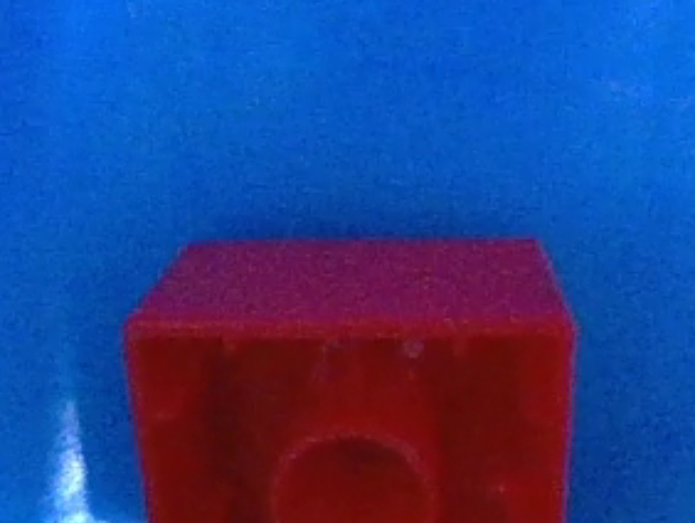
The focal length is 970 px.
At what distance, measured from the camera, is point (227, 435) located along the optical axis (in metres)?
0.077

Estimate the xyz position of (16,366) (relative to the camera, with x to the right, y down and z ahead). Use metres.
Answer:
(-0.033, 0.010, 0.096)

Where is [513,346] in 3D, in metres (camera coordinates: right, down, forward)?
(0.012, 0.006, 0.071)

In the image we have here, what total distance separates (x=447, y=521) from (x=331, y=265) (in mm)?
23

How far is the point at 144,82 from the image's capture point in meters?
0.086

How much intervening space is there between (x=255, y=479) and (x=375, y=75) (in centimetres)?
3.6

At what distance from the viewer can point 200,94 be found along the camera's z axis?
0.086 metres

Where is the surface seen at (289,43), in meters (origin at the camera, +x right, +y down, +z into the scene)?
(-0.005, -0.019, 0.084)

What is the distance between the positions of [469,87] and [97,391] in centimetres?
4.7

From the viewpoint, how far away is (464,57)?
8.3 centimetres

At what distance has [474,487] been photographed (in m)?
0.076

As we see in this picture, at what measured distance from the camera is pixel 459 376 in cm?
7.3

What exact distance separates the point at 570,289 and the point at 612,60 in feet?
0.069

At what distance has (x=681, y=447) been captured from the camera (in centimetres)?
9.3

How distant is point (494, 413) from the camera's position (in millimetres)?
74

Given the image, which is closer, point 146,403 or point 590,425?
point 146,403

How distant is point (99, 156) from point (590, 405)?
0.170ft

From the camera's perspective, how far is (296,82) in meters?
0.085
